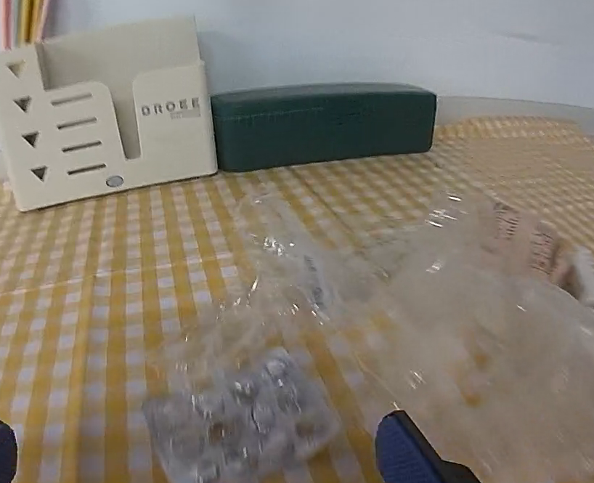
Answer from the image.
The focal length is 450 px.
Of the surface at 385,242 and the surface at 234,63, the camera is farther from the surface at 234,63.
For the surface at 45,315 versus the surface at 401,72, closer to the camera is the surface at 45,315.
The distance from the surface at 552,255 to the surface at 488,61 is 449 millimetres.
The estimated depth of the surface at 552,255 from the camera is 298 millimetres.
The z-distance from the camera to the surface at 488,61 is 621 millimetres.
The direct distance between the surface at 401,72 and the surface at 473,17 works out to 163 millimetres.
